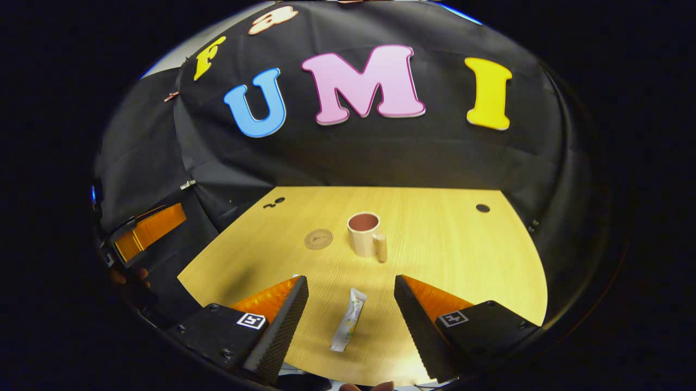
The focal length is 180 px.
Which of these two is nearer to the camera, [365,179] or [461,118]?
[461,118]

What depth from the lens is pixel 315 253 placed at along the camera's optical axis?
458 mm

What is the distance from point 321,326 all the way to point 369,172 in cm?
59.4

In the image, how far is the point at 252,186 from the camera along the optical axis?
90.4 cm

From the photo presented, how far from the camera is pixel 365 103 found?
18.35 inches

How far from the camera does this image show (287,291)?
0.107 metres

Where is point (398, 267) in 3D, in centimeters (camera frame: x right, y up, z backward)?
(11.4, -17.4, -36.2)

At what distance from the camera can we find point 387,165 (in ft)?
2.046

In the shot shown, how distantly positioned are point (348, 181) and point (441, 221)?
415mm

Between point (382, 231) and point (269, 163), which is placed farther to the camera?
point (269, 163)

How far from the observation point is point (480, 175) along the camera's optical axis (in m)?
0.524

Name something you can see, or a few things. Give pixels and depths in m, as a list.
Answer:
- toothpaste [349,327]: 0.248 m
- table [463,256]: 0.341 m
- cup [367,233]: 0.368 m
- coaster [318,239]: 0.508 m

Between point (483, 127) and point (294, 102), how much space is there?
2.152ft

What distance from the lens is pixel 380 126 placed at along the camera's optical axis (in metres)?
0.514

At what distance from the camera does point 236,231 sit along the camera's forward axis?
2.022 feet

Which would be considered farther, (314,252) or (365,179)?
(365,179)

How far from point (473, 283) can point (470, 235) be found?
0.556 feet

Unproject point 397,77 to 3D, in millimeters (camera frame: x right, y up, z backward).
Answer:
(145, 412, -379)
